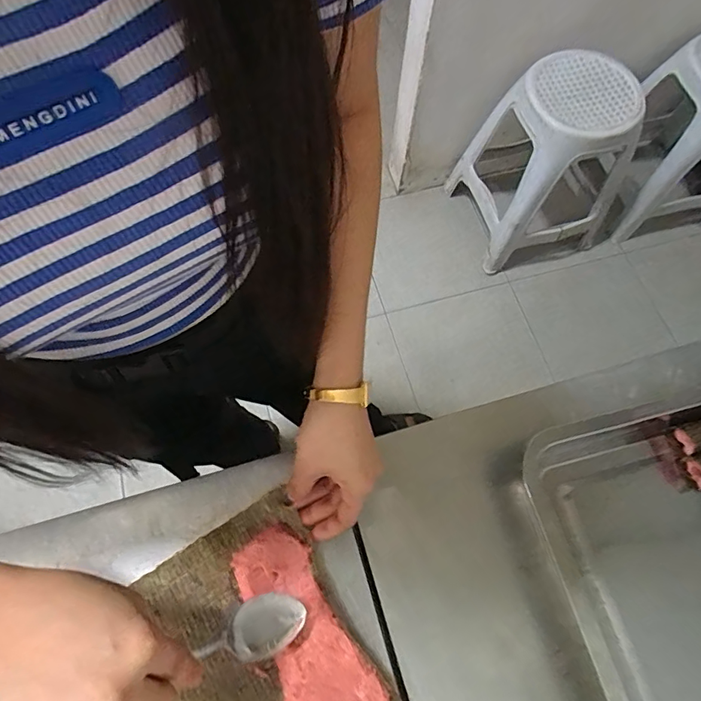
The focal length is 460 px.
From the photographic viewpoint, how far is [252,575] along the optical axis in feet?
1.21

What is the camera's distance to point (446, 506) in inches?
16.95

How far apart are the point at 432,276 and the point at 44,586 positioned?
128.1cm

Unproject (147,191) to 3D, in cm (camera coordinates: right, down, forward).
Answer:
(-7.7, -6.1, 17.6)

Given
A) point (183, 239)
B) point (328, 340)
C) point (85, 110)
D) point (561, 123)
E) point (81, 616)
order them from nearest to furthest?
point (85, 110)
point (183, 239)
point (81, 616)
point (328, 340)
point (561, 123)

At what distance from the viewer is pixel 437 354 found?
131.4 cm

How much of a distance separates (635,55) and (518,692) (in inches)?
58.44

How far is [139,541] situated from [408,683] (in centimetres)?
24.7

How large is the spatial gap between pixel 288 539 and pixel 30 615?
191mm

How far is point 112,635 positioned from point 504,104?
135.8cm

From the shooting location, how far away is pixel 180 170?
17.8 cm

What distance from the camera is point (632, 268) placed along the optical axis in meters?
1.41

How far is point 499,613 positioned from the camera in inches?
15.57

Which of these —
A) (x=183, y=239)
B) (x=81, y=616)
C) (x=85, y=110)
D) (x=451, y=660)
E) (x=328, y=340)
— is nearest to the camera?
(x=85, y=110)

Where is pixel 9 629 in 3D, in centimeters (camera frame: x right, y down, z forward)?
(-16.7, 13.7, 22.7)

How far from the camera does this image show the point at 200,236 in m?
0.20

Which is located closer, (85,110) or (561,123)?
(85,110)

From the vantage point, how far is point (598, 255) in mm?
1420

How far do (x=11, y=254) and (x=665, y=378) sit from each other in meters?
0.53

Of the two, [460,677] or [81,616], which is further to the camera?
[460,677]

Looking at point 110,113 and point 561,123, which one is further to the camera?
point 561,123

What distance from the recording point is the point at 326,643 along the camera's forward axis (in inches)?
14.02

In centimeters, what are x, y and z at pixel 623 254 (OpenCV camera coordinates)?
(83.2, -29.2, 141.0)
